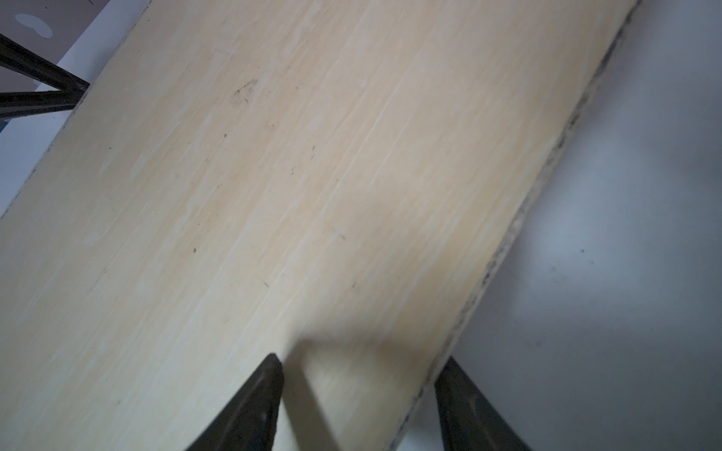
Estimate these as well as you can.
Along where the gripper points, the separation between its tips and the board at (282, 186) is 1.8 inches.
To line the gripper up with the board at (282, 186), it should move 1.4 inches left and 2.0 inches up.
